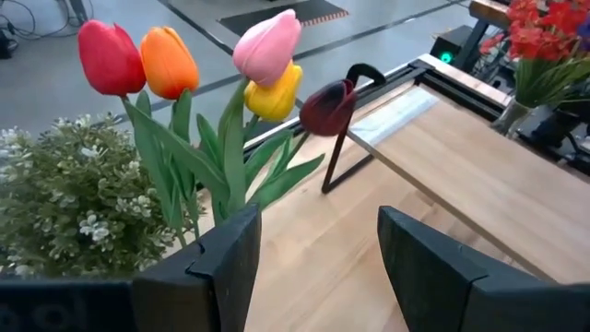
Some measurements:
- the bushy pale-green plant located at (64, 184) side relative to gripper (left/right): Left.
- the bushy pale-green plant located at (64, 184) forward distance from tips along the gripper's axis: 4.6in.
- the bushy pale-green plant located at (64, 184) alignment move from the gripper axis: Left: 7.6in, then down: 1.4in.
